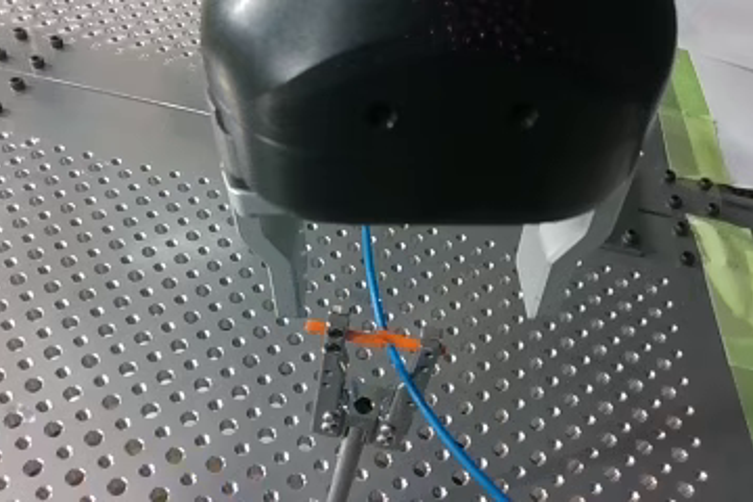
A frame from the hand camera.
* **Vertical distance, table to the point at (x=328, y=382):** 13.5 cm
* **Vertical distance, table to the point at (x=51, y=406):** 0.0 cm
